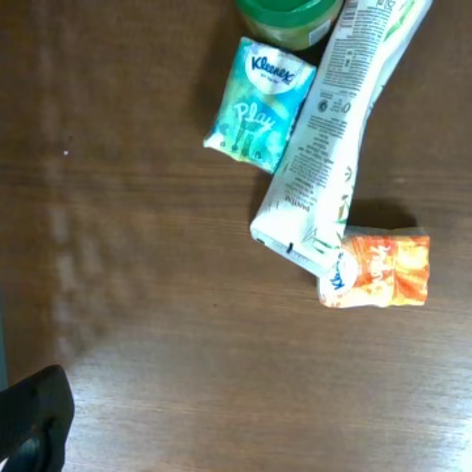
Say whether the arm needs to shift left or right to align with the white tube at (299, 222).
right

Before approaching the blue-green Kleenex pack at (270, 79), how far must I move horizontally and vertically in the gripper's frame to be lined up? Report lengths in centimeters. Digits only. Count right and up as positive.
[-0.8, 4.4]

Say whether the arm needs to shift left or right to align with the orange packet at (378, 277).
right

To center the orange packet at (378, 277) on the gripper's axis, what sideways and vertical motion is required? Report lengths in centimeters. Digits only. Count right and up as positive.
[6.5, -8.1]

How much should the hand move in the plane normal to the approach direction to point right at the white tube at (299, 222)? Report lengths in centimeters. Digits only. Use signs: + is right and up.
[1.0, -4.2]

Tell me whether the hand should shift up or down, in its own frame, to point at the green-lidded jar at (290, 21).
up

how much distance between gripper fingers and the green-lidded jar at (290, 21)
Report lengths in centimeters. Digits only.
19.5

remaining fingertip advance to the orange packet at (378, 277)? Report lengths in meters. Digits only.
0.180

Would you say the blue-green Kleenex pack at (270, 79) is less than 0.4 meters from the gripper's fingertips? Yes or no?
Yes

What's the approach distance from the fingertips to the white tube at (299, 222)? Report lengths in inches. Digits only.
7.3

